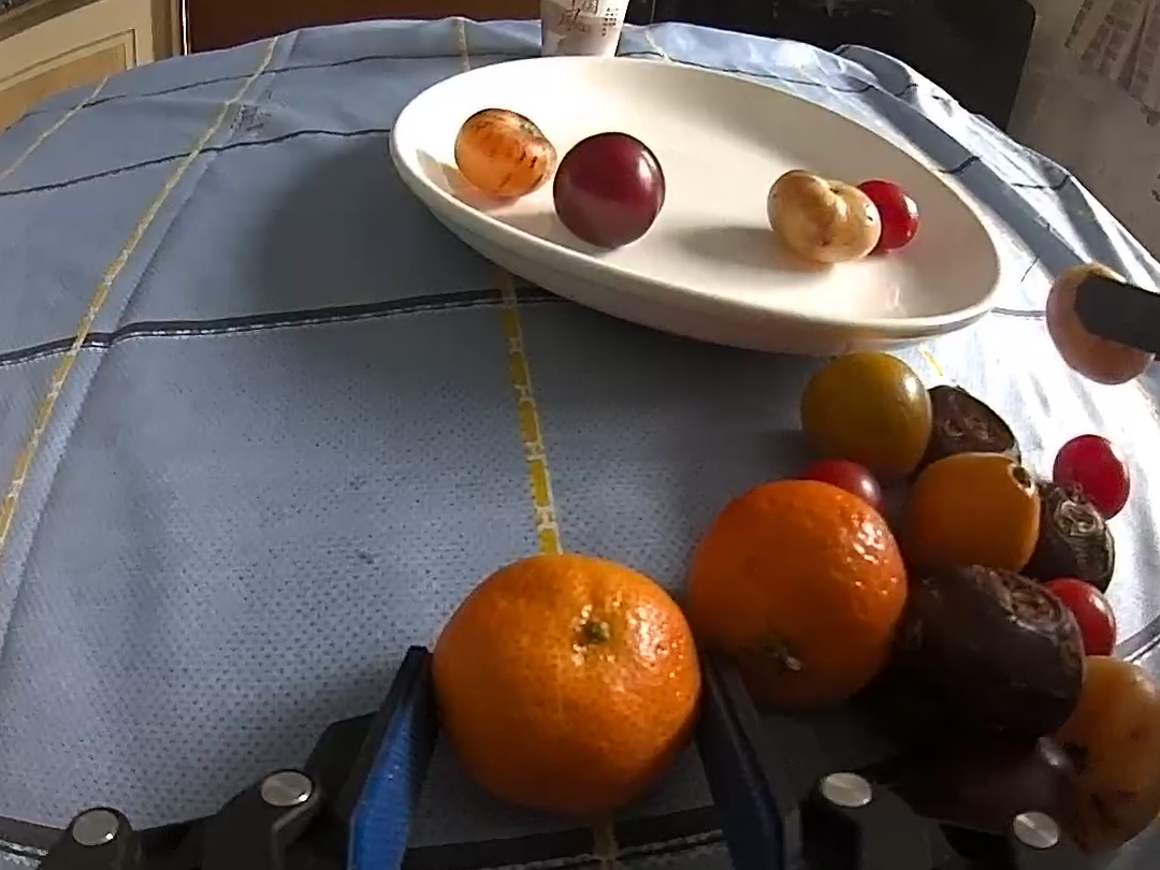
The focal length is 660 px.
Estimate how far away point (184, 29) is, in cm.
80.0
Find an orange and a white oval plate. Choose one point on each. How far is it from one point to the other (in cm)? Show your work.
Orange: pixel (564, 673), depth: about 9.8 cm
White oval plate: pixel (708, 271), depth: about 22.4 cm
Difference across the image: about 12.1 cm
Depth difference = 22.4 - 9.8 = 12.6 cm
Straight-line distance = sqrt(difference across the image^2 + depth difference^2) = sqrt(12.1^2 + 12.6^2) = 17.5 cm
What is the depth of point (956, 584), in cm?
10.8
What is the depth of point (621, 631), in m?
0.10
